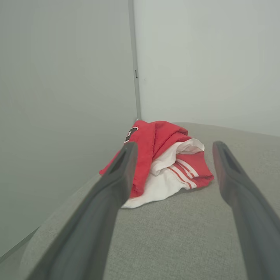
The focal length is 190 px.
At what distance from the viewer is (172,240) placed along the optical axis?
0.813ft

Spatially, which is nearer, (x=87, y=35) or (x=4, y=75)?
(x=4, y=75)

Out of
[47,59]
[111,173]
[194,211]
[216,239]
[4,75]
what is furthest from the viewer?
[47,59]

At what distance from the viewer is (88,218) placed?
68 millimetres

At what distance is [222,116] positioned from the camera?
72.5cm

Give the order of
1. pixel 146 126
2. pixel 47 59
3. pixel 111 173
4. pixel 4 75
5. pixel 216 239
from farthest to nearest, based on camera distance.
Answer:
pixel 47 59 → pixel 4 75 → pixel 146 126 → pixel 216 239 → pixel 111 173

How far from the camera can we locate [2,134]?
49.9 cm

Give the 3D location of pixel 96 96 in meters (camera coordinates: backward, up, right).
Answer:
(-0.706, 0.152, -0.147)

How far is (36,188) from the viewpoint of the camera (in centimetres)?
59.8

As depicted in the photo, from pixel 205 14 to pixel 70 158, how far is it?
26.20 inches

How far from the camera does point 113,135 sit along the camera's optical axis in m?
0.825

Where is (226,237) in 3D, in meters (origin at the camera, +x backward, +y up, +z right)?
(-0.233, -0.127, 0.110)

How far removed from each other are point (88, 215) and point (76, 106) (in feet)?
2.041

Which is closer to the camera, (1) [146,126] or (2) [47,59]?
(1) [146,126]

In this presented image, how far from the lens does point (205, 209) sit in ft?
0.901

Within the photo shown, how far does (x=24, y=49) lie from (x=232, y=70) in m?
0.618

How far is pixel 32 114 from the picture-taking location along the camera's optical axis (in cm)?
54.3

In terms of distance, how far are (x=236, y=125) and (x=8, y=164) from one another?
28.50 inches

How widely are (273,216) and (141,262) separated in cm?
22.1

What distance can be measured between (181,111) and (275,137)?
1.440 feet

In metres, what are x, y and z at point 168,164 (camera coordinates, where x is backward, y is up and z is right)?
(-0.353, -0.046, 0.053)

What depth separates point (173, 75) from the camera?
0.776m

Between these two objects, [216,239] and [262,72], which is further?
[262,72]
